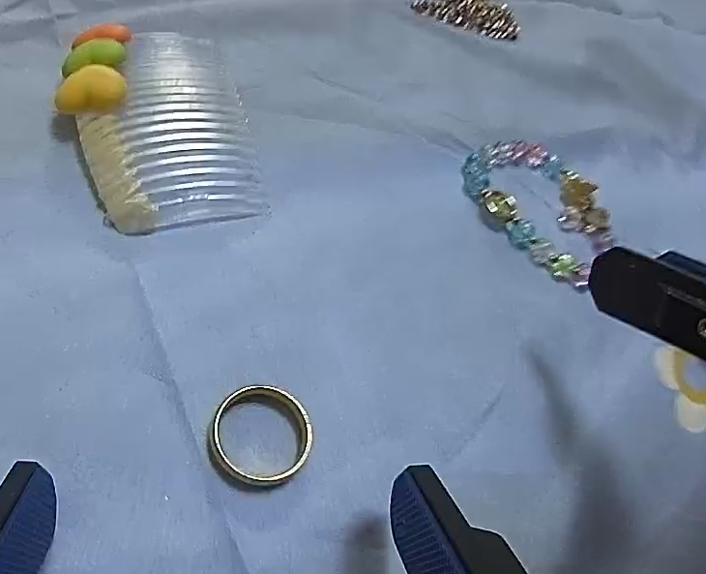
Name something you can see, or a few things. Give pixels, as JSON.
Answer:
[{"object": "metal ring", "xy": [261, 448]}, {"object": "clear comb", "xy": [155, 134]}]

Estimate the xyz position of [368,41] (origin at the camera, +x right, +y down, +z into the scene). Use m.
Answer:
(0.010, -0.099, 0.230)

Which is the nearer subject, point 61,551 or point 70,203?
point 61,551

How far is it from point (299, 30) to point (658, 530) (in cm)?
21.6

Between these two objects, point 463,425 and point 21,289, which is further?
point 463,425

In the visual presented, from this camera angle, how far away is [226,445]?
0.428 ft

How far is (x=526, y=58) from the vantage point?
0.27 metres

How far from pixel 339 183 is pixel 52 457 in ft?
0.38

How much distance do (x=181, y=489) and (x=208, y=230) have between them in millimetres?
70

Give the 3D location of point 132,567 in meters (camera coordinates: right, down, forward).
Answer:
(-0.044, 0.059, 0.109)

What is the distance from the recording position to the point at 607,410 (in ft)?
0.58

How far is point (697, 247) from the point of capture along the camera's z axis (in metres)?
0.25

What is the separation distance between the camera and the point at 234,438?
132 millimetres

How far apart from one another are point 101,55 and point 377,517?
0.15 meters

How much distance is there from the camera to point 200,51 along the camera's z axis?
0.625 feet

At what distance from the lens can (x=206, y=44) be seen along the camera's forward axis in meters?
0.19

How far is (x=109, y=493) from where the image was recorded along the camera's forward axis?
115 mm

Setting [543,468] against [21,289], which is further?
[543,468]
